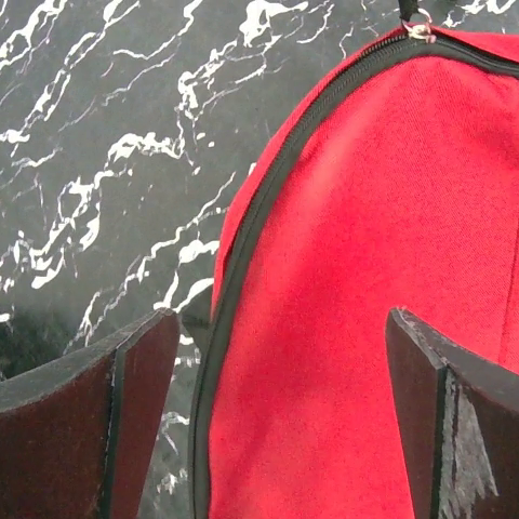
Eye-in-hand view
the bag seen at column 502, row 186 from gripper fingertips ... 18.8 cm
